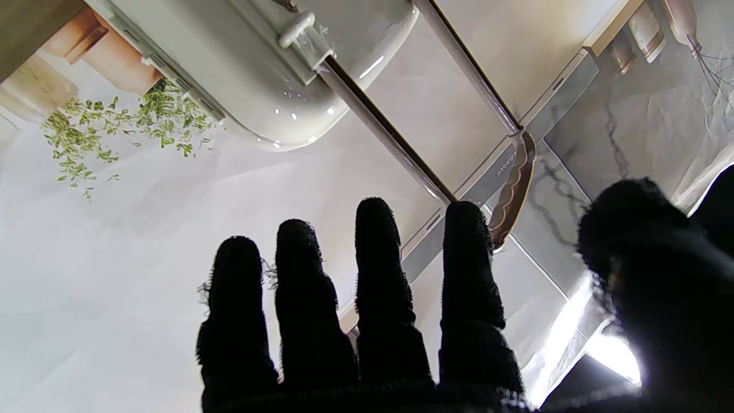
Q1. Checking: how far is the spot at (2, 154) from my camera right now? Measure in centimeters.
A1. 39.4 centimeters

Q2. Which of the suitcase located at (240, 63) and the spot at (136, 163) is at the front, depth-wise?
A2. The suitcase located at (240, 63)

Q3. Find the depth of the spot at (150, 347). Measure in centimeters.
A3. 48.6 centimeters

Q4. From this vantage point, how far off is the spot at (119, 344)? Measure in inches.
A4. 18.6 inches

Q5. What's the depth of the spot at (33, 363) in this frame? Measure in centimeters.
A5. 44.4 centimeters

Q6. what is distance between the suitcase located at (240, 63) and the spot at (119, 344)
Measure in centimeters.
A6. 51.3 centimeters

